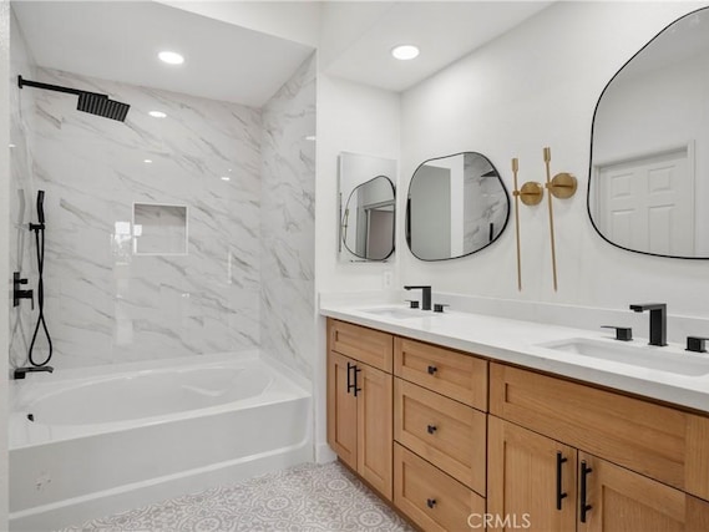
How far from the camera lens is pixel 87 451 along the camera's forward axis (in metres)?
2.02

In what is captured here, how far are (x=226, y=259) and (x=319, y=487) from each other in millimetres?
1912

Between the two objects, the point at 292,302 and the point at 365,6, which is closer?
the point at 365,6

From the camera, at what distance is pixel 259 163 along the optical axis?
3.55 m

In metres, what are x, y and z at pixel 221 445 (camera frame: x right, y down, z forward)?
(-0.73, 0.99, 2.32)

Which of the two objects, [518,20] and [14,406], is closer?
[518,20]

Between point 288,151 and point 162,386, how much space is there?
1937 millimetres

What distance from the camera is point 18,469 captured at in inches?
74.4

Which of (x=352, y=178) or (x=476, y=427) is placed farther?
(x=352, y=178)

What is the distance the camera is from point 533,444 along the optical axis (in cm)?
127

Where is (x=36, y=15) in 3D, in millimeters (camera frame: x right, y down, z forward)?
(-1675, -1321, 2251)

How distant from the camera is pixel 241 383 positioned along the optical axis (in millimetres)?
3190

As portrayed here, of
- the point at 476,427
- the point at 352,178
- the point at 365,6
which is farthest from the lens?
the point at 352,178

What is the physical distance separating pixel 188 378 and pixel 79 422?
706 mm

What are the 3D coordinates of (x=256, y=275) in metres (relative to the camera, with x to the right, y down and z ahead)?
(-0.82, 0.08, 3.55)

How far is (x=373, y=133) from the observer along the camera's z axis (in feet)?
9.09

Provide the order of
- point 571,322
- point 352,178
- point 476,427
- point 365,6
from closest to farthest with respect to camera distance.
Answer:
point 476,427 → point 571,322 → point 365,6 → point 352,178

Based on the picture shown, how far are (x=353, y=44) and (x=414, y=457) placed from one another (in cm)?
206

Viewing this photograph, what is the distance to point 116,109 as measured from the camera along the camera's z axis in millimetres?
2331

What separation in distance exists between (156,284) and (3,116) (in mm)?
2357

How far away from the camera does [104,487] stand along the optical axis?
2.06m

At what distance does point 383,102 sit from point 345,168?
1.85 ft

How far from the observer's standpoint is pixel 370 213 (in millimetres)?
2756
